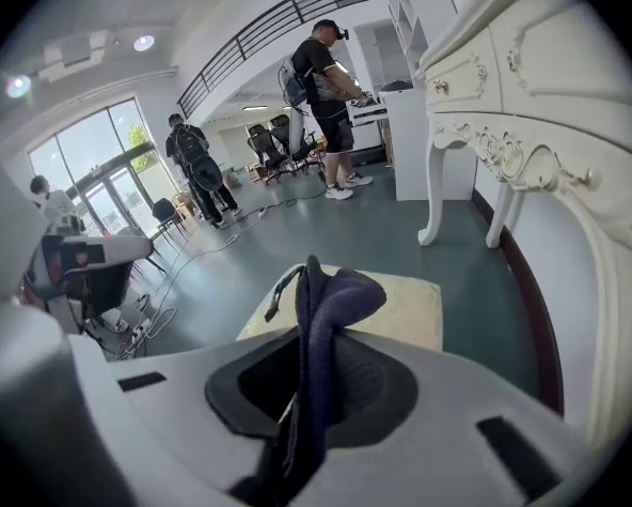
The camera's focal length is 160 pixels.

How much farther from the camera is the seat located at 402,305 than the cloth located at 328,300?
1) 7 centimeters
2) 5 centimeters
1
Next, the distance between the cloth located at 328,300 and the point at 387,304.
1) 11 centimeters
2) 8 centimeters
1
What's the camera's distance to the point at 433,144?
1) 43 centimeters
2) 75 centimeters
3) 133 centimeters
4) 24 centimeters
1
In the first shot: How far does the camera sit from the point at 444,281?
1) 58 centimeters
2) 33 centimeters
1
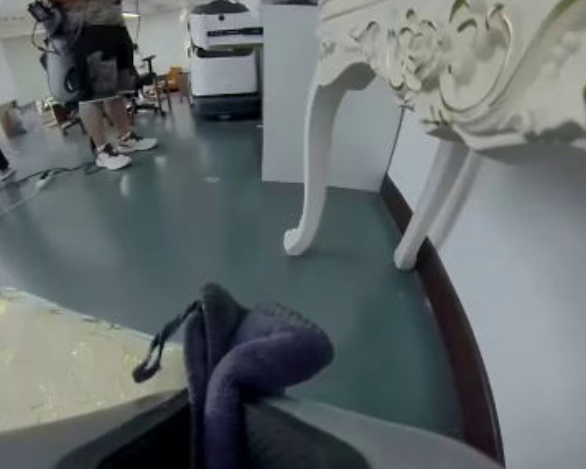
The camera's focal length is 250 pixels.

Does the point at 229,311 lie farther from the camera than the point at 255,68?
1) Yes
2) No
2
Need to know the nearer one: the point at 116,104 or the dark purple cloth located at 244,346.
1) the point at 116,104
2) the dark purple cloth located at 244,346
2
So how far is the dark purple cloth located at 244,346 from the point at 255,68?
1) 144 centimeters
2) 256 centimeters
2
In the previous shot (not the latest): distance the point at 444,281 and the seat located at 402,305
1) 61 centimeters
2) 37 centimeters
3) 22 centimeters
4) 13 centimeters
1
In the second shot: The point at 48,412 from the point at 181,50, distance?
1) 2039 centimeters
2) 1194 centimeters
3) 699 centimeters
3
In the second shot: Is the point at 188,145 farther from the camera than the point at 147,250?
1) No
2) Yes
2
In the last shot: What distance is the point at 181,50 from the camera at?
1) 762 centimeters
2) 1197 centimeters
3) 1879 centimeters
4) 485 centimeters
4
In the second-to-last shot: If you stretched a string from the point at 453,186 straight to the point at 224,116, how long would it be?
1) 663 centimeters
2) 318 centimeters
1
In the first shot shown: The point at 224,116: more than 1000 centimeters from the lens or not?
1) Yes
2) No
2
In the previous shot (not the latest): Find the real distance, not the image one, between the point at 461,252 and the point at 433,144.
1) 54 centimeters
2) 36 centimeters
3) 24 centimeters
1
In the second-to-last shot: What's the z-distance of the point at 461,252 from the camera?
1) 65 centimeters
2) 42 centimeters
1
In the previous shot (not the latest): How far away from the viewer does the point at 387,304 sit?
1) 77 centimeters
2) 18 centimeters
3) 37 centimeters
2
